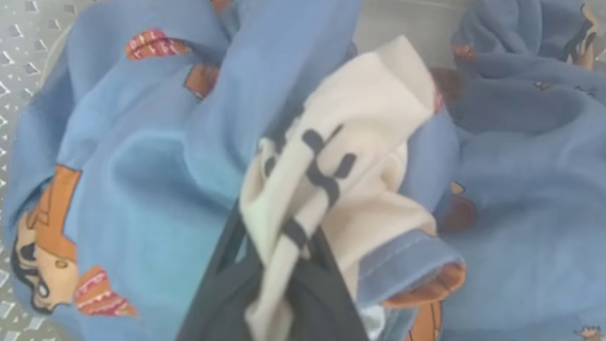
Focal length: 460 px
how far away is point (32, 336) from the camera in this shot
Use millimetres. 167 mm
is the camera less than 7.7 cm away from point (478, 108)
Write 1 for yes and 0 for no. 0
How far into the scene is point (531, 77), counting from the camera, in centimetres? 16 cm
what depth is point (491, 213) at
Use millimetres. 147 mm
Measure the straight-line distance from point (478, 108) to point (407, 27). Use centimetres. 7 cm
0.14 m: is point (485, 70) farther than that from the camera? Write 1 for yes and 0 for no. 1
